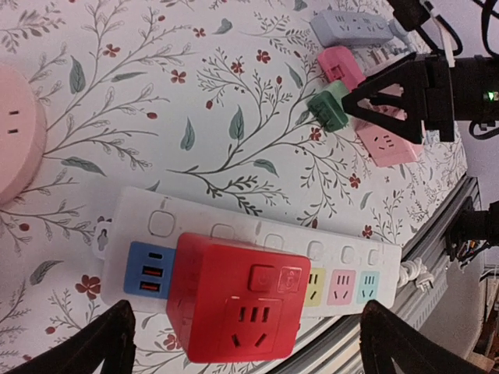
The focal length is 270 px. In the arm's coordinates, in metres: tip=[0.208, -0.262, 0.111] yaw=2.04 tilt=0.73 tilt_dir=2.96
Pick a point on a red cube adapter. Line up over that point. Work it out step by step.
Red cube adapter: pixel (236, 300)
Going straight down, the gripper lands at: (225, 305)
Gap right in the image ~ 0.004 m
Gap up in the image ~ 0.002 m
Image right, in the arm's axes = (cos(yaw), sin(yaw)) = (cos(2.04), sin(2.04)) = (-0.452, 0.892)
Image up, in the arm's axes = (-sin(yaw), cos(yaw)) = (-0.892, -0.452)
Move = gap right * image right + gap up * image up = 0.004 * (-0.452, 0.892) + 0.002 * (-0.892, -0.452) = (-0.004, 0.003) m
New position = tip + move = (0.208, -0.262) + (-0.004, 0.003) = (0.204, -0.259) m
Distance to move = sqrt((-0.004)**2 + 0.003**2) = 0.005 m
Lined up to begin with (within 0.02 m)? 0.005 < 0.02, so yes
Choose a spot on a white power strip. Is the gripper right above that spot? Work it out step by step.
White power strip: pixel (354, 272)
Going straight down, the gripper lands at: (225, 305)
Gap right in the image ~ 0.156 m
Gap up in the image ~ -0.015 m (as if seen from straight overhead; perspective puts the point's pixel above the landing spot)
Image right, in the arm's axes = (cos(yaw), sin(yaw)) = (cos(2.04), sin(2.04)) = (-0.452, 0.892)
Image up, in the arm's axes = (-sin(yaw), cos(yaw)) = (-0.892, -0.452)
Move = gap right * image right + gap up * image up = 0.156 * (-0.452, 0.892) + (-0.015) * (-0.892, -0.452) = (-0.057, 0.146) m
New position = tip + move = (0.208, -0.262) + (-0.057, 0.146) = (0.151, -0.116) m
Distance to move = sqrt((-0.057)**2 + 0.146**2) = 0.157 m
Lined up (within 0.02 m)? 0.157 >= 0.02, so no
